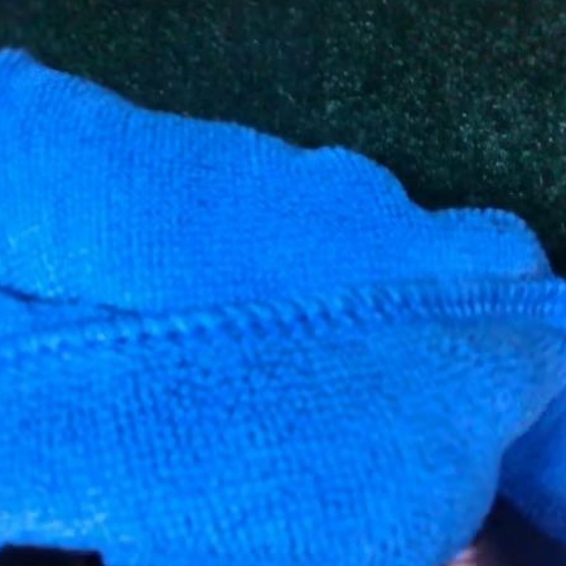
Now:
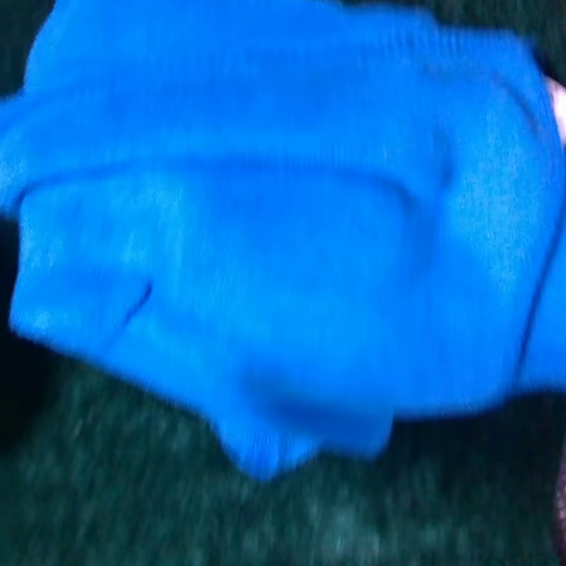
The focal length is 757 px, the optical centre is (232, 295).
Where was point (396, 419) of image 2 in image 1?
out of view
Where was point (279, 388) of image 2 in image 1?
out of view
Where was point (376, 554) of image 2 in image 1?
out of view
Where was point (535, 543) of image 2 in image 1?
out of view
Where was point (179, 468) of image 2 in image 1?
out of view
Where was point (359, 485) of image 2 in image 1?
out of view
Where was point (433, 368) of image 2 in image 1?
out of view
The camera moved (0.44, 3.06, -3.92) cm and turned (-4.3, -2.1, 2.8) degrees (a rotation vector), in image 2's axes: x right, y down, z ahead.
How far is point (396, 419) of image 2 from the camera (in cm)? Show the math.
Match in image 1: out of view, so can't triangulate
Depth ≈ 23.3 cm
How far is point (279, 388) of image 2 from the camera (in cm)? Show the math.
Match in image 1: out of view, so can't triangulate
Depth ≈ 18.6 cm
